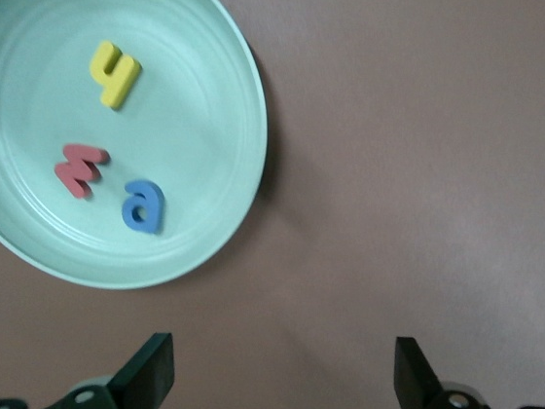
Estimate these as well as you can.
For pointing at the green plate at pixel (187,130), the required shift in the wrist image is up.
Along where the gripper points, the separation between its tips and the green plate at pixel (187,130) is 83 millimeters.
The TCP must translate sideways to align with the green plate at pixel (187,130), by 66 millimeters to the left.
